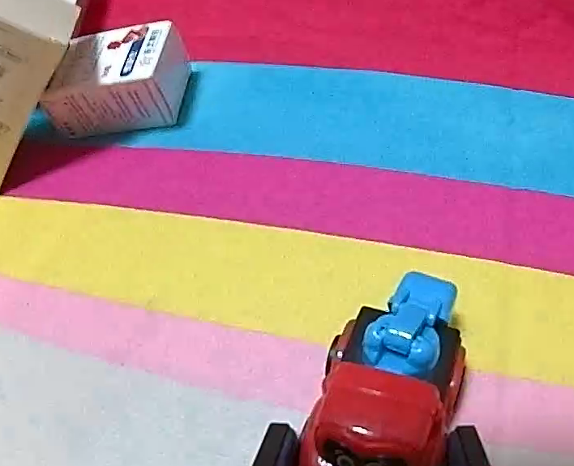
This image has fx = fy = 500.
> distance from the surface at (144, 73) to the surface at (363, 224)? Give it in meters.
~0.115 m
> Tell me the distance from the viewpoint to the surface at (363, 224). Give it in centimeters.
~17.8 cm
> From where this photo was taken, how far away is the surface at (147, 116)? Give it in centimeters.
~22.4 cm
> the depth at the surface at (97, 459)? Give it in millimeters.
~127 mm
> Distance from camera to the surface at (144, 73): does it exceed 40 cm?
no
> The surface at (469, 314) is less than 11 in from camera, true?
yes
